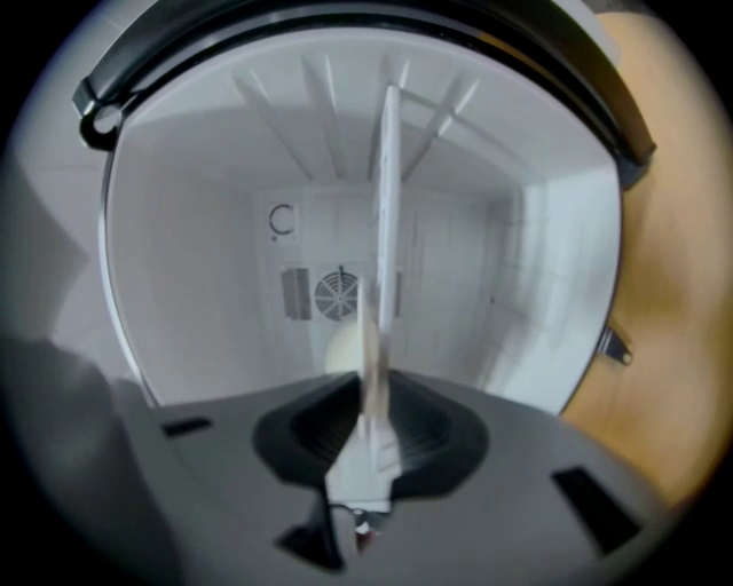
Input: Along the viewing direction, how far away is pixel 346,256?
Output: Roughly 253 millimeters from the viewpoint.
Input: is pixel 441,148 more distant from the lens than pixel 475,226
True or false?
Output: false
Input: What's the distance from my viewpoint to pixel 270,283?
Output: The depth is 257 millimeters.
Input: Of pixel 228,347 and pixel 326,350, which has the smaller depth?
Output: It looks like pixel 228,347 is nearer.
